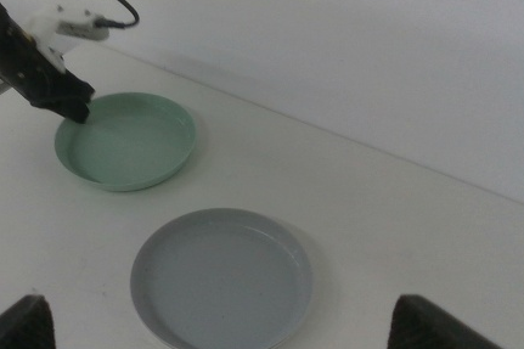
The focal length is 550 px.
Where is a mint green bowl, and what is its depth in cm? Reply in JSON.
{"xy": [125, 150], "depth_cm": 72.4}
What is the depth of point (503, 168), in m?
0.612
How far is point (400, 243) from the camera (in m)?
0.603
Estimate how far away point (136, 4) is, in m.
0.827
